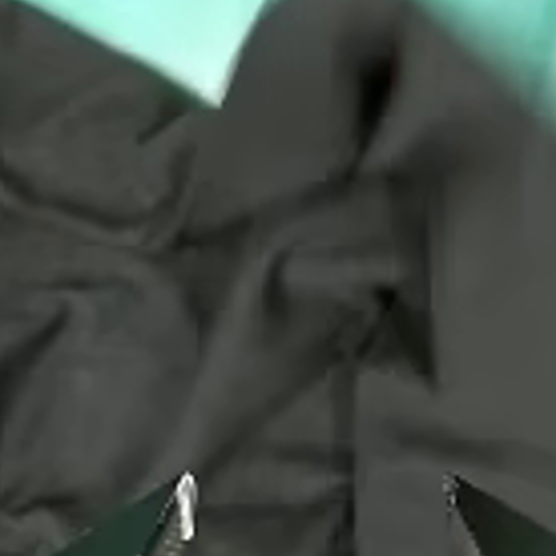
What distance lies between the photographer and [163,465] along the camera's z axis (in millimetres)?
334

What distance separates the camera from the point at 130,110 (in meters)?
0.341

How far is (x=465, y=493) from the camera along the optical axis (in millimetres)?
155

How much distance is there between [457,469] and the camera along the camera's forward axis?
31.6 cm

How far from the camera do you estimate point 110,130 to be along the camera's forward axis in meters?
0.341

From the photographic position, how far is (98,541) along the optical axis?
0.132 meters

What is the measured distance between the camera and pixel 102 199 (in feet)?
1.110

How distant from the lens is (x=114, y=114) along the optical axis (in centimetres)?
34.2
